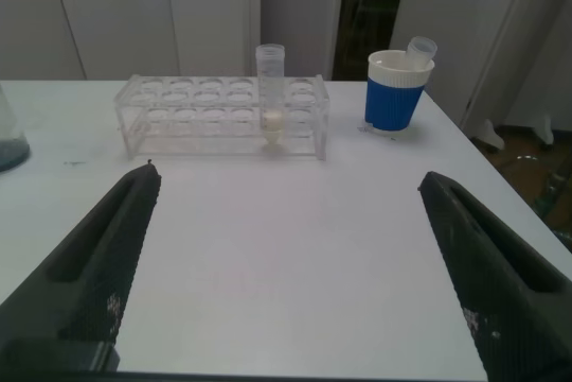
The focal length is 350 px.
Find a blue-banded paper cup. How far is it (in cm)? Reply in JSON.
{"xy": [396, 83], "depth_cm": 40.5}
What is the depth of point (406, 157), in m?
0.417
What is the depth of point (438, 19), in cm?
135.2
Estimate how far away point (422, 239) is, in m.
0.315
